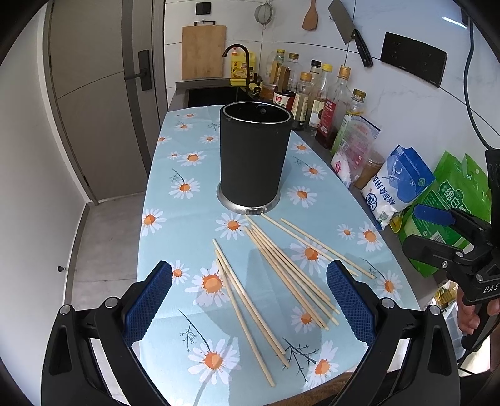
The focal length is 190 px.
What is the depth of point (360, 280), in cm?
25.6
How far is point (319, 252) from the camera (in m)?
0.290
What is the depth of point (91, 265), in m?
1.032
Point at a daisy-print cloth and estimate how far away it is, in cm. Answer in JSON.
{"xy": [197, 354], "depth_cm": 17.7}
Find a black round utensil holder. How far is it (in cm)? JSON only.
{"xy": [254, 129], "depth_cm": 22.6}
